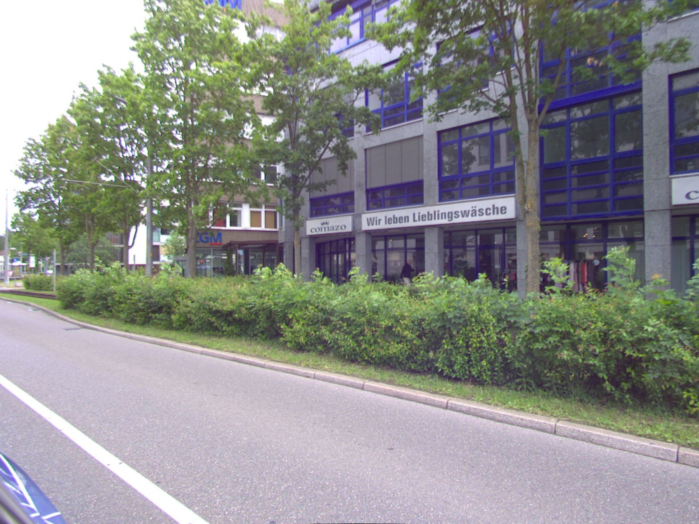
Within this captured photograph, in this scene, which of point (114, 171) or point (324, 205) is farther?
point (114, 171)

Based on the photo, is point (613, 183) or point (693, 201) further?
point (613, 183)

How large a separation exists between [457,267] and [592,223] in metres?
5.78

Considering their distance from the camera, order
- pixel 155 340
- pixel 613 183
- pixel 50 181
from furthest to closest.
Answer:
pixel 50 181 > pixel 613 183 > pixel 155 340

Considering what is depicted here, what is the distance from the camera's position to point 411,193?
1798 centimetres

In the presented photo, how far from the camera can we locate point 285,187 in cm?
1611

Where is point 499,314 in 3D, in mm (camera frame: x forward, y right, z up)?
(5365, 1862, -631)

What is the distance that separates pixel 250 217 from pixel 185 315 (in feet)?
76.0

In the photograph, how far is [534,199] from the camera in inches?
411

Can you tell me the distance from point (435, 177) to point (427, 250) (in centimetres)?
432

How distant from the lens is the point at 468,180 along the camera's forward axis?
53.1 ft

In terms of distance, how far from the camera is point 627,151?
1313 centimetres

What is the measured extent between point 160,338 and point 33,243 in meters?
74.0

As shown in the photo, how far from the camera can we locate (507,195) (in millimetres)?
14995

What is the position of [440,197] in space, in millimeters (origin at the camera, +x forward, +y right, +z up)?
(17013, 3594, 2457)

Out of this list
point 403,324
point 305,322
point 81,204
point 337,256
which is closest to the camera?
point 403,324

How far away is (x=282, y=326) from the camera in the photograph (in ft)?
25.3

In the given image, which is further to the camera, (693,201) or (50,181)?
(50,181)

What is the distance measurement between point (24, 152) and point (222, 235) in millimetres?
18249

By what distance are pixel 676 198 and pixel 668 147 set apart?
145cm

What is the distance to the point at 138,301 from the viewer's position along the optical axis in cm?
1178

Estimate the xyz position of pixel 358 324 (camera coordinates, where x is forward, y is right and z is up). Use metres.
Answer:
(6.50, 0.13, -0.90)

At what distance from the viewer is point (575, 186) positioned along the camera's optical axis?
558 inches
